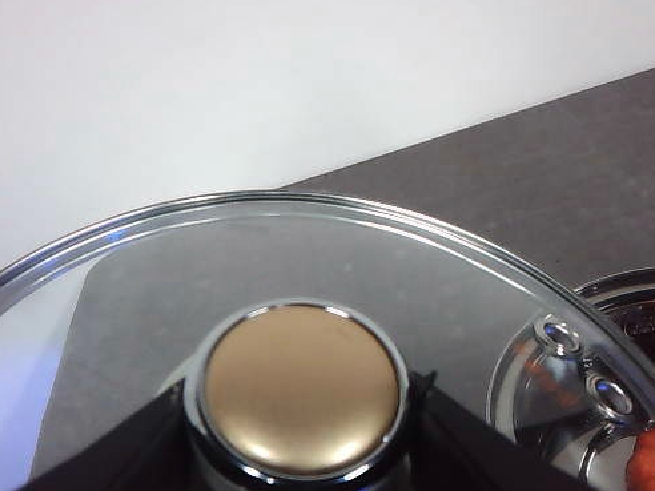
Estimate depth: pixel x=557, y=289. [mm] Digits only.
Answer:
193
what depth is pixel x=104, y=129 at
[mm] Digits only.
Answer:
739
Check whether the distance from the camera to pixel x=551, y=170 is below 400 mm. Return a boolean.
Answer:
false
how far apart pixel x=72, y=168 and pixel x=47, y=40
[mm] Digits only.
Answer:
160
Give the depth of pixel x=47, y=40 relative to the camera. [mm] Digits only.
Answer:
664
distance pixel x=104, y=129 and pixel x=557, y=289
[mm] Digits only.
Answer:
665
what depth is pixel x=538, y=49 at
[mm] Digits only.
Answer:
799
